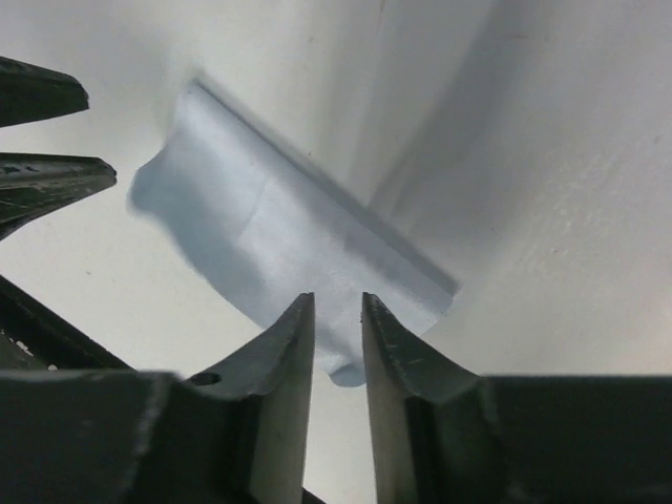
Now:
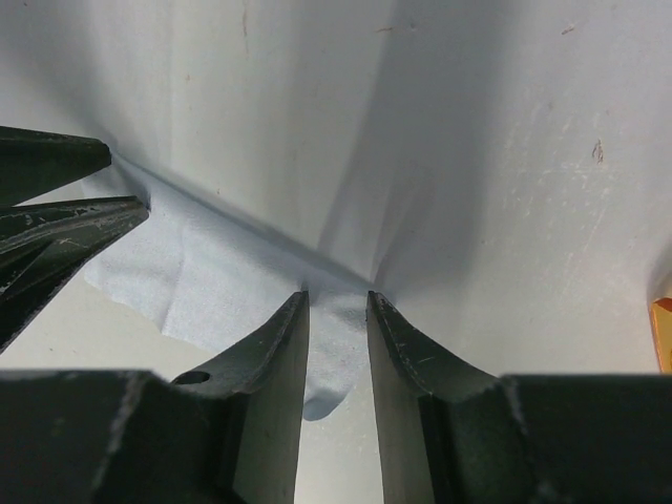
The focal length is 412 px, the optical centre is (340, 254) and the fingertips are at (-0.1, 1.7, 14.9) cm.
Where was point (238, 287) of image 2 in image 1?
[303, 247]
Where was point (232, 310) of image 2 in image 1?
[290, 268]
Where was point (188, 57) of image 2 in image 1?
[317, 20]
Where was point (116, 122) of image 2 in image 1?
[217, 61]
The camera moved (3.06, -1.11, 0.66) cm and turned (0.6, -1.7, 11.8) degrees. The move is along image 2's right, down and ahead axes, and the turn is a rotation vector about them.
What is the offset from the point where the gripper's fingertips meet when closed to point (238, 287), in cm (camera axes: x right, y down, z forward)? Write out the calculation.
Match in image 1: (303, 247)
Lens distortion: small
Without the rotation = (303, 247) rotated by (-0.6, 1.7, -11.8) degrees = (315, 258)
Shift in x = 315 - 238 = 77 px
Pixels from centre = 315 - 340 = -25 px
Depth = (focal length × move right - pixels from centre × move ahead) / shift = (412 × 3.06 - (-25) × 0.66) / 77 = (1260.72 - (-16.5)) / 77 = 1277.22 / 77 = 16.6 cm
Right of the camera = (x - centre x) × depth / focal length = (238 - 340) × 16.6 / 412 = -4.1 cm
Down from the camera = (y - centre y) × depth / focal length = (287 - 254) × 16.6 / 412 = 1.3 cm
Offset = (right, down, depth) - fingertips = (-4.1, 1.3, 16.6) - (-0.1, 1.7, 14.9) = (-4.0, -0.4, 1.7) cm
If I closed now, would that point be between the fingertips? maybe
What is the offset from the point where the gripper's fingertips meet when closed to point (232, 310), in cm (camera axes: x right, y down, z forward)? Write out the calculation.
Match in image 1: (290, 268)
Lens distortion: small
Without the rotation = (290, 268) rotated by (-0.6, 1.7, -11.8) degrees = (307, 281)
Shift in x = 307 - 232 = 75 px
Pixels from centre = 307 - 340 = -33 px
Depth = (focal length × move right - pixels from centre × move ahead) / shift = (412 × 3.06 - (-33) × 0.66) / 75 = (1260.72 - (-21.78)) / 75 = 1282.5 / 75 = 17.1 cm
Right of the camera = (x - centre x) × depth / focal length = (232 - 340) × 17.1 / 412 = -4.5 cm
Down from the camera = (y - centre y) × depth / focal length = (310 - 254) × 17.1 / 412 = 2.3 cm
Offset = (right, down, depth) - fingertips = (-4.5, 2.3, 17.1) - (-0.1, 1.7, 14.9) = (-4.4, 0.6, 2.2) cm
If I closed now, would that point be between the fingertips? no
